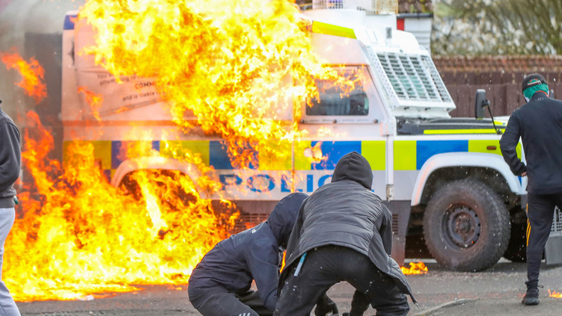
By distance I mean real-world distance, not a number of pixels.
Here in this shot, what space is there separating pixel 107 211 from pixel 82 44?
2034mm

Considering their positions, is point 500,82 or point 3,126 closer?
point 3,126

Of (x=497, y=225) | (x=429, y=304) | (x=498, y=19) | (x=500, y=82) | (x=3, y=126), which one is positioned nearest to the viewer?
(x=3, y=126)

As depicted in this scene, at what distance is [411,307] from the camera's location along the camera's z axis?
55.0 feet

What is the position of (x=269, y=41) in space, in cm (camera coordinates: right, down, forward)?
(-12, -115, 2020)

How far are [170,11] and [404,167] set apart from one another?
9.16 ft

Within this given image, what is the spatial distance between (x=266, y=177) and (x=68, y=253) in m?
2.33

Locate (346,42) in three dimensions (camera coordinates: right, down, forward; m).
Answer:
(0.65, -1.15, 20.43)

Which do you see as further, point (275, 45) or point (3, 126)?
point (275, 45)

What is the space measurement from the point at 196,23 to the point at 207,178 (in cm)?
154

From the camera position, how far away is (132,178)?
67.6 feet

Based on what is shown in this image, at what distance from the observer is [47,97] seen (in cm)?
2149

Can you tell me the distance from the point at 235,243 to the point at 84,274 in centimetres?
835

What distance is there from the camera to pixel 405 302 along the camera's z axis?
412 inches

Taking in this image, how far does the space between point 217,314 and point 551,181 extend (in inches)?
218

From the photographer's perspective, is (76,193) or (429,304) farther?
(76,193)

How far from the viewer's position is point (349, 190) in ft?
34.4

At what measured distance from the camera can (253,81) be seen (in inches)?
796

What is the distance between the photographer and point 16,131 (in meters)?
12.4

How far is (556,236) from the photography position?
1940cm

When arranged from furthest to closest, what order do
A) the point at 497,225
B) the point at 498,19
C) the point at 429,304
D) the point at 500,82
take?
the point at 498,19, the point at 500,82, the point at 497,225, the point at 429,304

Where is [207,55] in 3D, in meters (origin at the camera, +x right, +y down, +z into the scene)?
(-0.72, -1.01, 20.12)

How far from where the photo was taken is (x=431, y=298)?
17.3m
